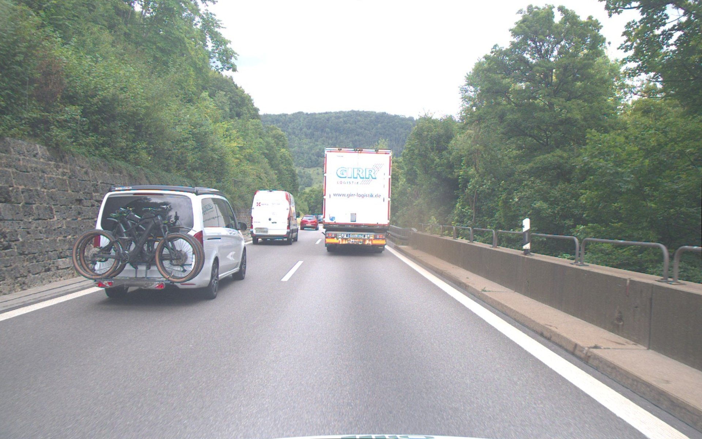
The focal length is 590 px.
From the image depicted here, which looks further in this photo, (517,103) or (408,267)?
(517,103)

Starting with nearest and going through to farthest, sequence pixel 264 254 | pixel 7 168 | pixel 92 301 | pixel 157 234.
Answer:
1. pixel 92 301
2. pixel 157 234
3. pixel 7 168
4. pixel 264 254

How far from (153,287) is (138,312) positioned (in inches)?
16.9

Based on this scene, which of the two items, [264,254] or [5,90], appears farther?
[264,254]

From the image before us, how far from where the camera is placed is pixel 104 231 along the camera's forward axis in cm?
814

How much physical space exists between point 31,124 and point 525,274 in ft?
36.2

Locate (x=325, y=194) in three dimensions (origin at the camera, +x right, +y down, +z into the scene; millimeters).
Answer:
(-1141, -769, 21668)

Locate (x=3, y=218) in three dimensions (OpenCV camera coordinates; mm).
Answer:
(-6470, 55, 10811)

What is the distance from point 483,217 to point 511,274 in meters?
26.5

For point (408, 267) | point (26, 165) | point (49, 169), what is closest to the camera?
point (26, 165)

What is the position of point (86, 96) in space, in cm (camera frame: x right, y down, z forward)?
(-721, -304, 1577)

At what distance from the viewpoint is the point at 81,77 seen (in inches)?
614

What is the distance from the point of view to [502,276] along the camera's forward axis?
41.1ft

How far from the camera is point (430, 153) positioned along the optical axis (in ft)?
162

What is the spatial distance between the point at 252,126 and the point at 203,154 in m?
27.1

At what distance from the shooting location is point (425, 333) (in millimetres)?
7835

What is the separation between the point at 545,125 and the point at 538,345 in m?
23.3

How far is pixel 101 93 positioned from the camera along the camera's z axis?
1598cm

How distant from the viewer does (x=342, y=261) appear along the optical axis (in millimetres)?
19767

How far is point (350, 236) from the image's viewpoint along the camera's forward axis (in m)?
22.2

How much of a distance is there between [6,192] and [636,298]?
10.8 metres

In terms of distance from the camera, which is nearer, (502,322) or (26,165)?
(502,322)

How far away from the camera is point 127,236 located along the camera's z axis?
8.19 m
